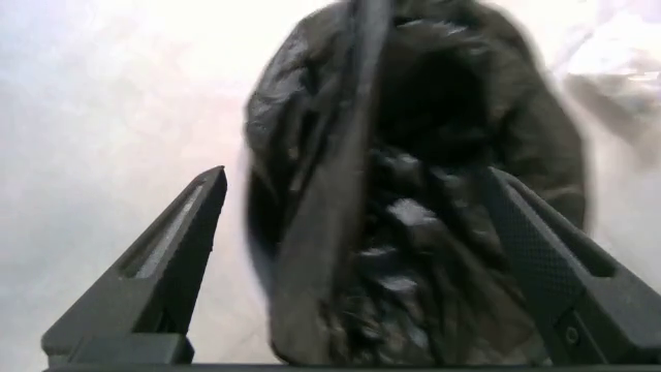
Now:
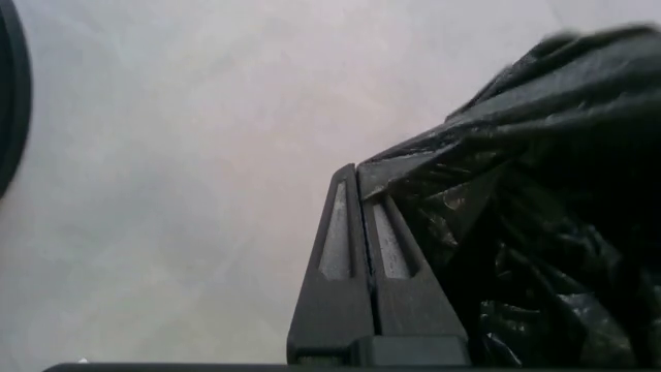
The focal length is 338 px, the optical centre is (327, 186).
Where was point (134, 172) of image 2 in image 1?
[65, 200]
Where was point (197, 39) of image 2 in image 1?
[100, 66]
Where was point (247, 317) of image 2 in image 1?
[199, 313]
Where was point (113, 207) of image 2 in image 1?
[50, 237]
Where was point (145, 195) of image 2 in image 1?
[80, 221]
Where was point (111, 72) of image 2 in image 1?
[19, 110]
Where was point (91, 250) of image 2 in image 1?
[37, 282]
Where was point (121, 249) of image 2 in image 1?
[67, 275]
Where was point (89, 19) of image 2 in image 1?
out of view
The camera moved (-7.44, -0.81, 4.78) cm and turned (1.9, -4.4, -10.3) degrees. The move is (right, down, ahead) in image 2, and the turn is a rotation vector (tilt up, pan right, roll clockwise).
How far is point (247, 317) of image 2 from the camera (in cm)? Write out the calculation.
Match in image 1: (199, 313)
Lens distortion: small
With the camera's turn undone = (199, 313) rotated by (-1.9, 4.4, 10.3) degrees = (205, 300)
Parallax in x = 205 - 247 = -42 px
Pixels from centre = 205 - 327 = -122 px
Depth = (focal length * move right - pixels from centre * move ahead) / parallax = (338 * (-7.44) - (-122) * 4.78) / (-42) = (-2514.72 - (-583.16)) / (-42) = -1931.56 / (-42) = 46.0 cm
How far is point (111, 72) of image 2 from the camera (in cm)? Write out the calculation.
Match in image 1: (19, 110)
Lens distortion: small
With the camera's turn undone = (19, 110) rotated by (-1.9, 4.4, 10.3) degrees = (82, 78)
Parallax in x = 82 - 111 = -29 px
Pixels from centre = 82 - 327 = -245 px
Depth = (focal length * move right - pixels from centre * move ahead) / parallax = (338 * (-7.44) - (-245) * 4.78) / (-29) = (-2514.72 - (-1171.1)) / (-29) = -1343.62 / (-29) = 46.3 cm
